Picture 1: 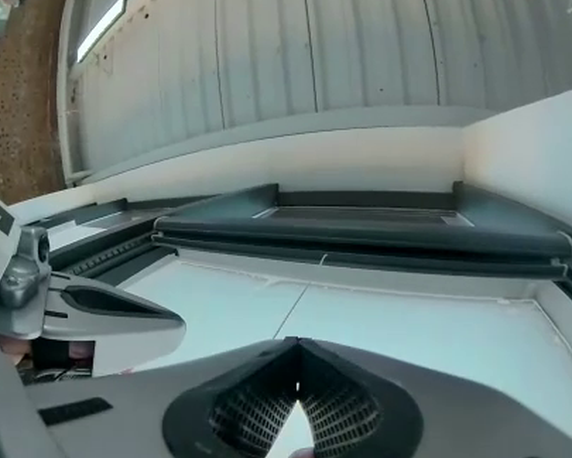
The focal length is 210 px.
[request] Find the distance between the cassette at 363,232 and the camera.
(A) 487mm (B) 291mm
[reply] B
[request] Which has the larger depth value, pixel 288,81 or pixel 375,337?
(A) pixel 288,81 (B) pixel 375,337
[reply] A
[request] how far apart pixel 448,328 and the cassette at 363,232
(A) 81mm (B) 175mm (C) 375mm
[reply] B
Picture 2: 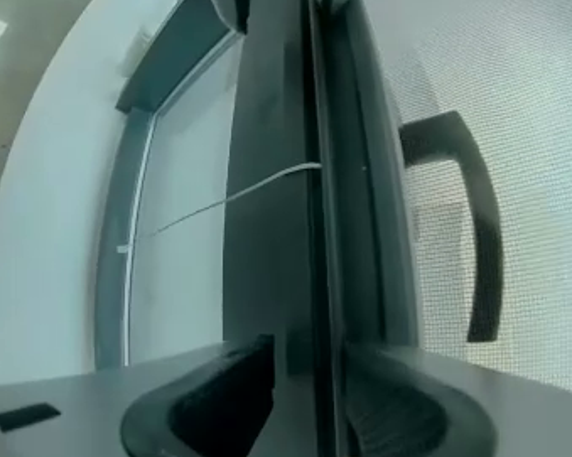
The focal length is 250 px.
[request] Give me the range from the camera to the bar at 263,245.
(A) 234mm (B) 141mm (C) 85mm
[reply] B
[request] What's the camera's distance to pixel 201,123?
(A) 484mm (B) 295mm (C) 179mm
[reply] A
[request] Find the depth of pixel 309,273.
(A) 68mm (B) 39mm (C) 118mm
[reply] C
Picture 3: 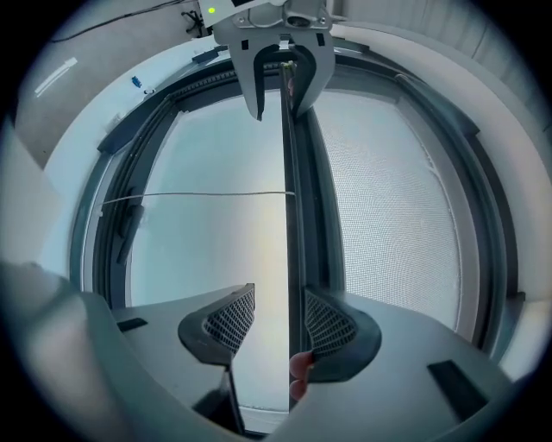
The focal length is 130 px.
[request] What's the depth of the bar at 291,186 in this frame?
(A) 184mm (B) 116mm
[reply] B
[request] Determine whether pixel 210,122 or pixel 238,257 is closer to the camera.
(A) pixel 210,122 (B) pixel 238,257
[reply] B
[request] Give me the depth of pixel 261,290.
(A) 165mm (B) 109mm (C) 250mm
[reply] A
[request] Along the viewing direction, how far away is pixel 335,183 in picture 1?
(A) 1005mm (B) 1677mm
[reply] A
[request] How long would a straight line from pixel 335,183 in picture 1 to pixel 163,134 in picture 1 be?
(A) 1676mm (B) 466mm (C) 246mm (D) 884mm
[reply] A
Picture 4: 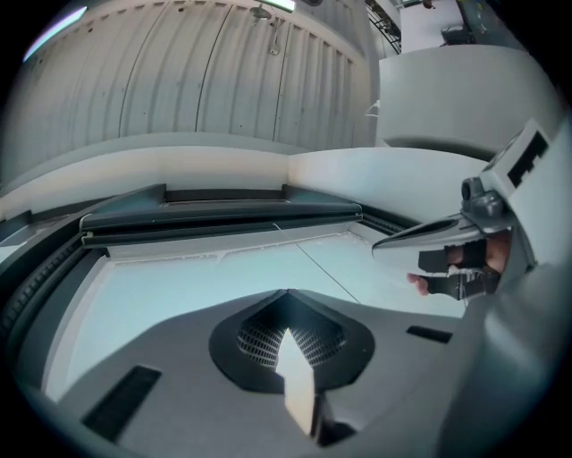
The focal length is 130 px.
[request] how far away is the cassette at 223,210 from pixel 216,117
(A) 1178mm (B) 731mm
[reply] A
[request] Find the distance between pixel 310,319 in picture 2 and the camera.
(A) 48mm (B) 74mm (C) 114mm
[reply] C
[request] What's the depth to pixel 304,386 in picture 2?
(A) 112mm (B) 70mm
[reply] A
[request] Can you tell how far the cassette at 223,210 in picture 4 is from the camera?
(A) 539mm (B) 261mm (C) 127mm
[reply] B
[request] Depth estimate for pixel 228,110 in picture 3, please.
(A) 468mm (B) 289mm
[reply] B
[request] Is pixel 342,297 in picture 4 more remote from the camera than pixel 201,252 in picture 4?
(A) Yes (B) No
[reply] B
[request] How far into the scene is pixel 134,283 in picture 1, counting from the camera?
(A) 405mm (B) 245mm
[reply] A
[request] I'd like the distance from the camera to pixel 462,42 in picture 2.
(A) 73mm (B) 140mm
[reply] B
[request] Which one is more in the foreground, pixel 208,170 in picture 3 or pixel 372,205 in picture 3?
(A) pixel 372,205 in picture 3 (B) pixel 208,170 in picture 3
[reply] A
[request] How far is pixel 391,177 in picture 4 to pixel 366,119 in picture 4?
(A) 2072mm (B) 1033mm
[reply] A
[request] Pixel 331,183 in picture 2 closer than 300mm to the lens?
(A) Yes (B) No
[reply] A
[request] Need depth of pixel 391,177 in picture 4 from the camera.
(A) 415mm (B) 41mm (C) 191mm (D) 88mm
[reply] A
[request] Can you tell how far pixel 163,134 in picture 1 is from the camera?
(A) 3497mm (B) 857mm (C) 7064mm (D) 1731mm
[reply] D
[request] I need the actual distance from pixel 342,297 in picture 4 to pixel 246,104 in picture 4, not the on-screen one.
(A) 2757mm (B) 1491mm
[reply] B
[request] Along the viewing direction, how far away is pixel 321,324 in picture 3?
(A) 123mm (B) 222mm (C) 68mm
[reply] C
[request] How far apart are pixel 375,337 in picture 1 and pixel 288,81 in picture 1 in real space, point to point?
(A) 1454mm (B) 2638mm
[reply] A
